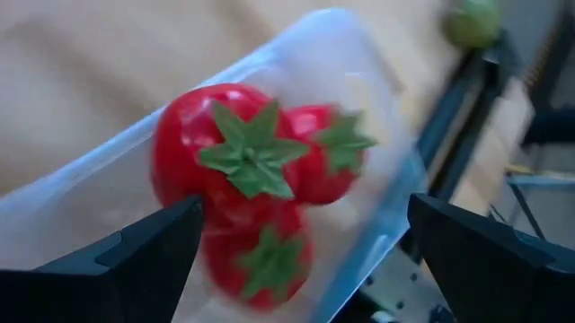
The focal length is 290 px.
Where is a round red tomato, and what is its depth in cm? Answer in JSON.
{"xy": [225, 129], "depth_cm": 12.8}
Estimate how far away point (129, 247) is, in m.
0.066
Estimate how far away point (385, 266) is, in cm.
27.1
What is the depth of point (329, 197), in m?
0.171
